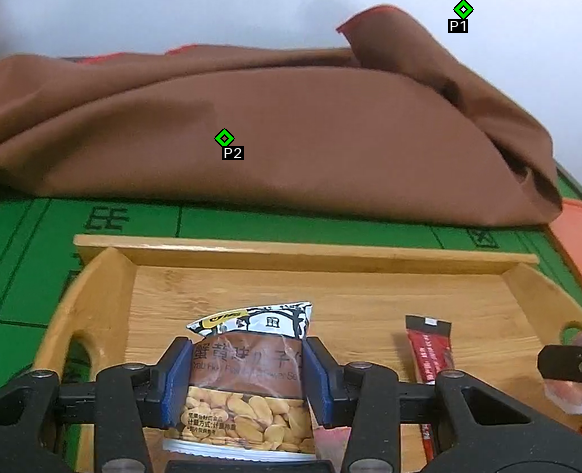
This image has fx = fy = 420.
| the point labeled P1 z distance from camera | 77.1 cm |
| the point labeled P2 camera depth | 33.8 cm |
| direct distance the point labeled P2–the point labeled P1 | 74.2 cm |
